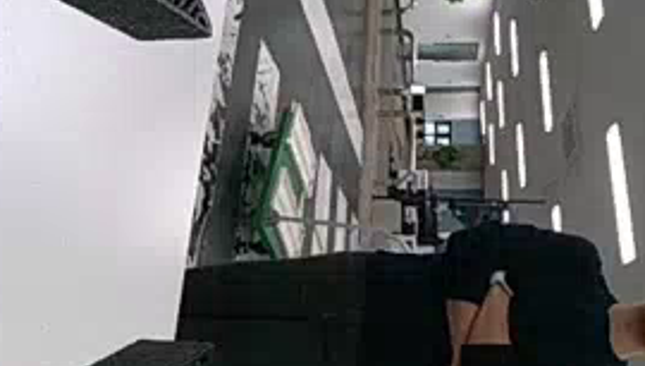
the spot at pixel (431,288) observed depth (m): 1.09
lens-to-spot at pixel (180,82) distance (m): 0.67
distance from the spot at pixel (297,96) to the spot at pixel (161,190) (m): 3.51
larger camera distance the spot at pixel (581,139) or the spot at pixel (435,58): spot at pixel (435,58)
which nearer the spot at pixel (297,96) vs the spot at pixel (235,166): spot at pixel (235,166)
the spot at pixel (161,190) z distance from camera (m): 0.62
